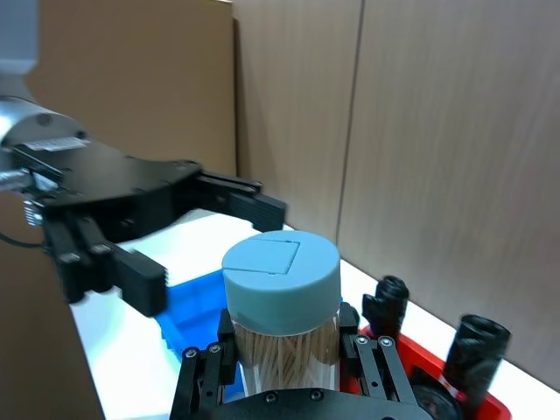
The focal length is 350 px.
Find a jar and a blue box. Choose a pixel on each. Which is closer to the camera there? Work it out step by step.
Jar: at (283, 273), depth ≈ 12.3 cm
Blue box: at (189, 321), depth ≈ 54.4 cm
Depths: 12.3 < 54.4
Closer: jar
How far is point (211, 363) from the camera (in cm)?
13.2
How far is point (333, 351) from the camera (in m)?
0.138
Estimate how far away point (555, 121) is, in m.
0.386
